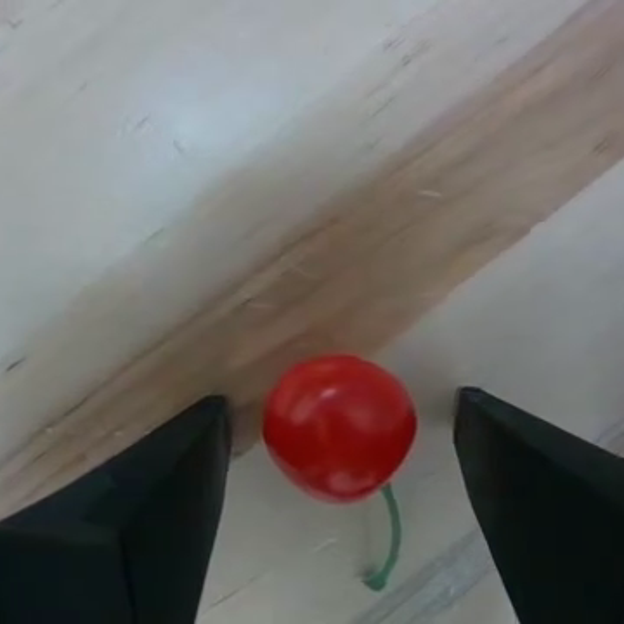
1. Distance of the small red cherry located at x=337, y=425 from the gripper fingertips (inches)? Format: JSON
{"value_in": 0.6}
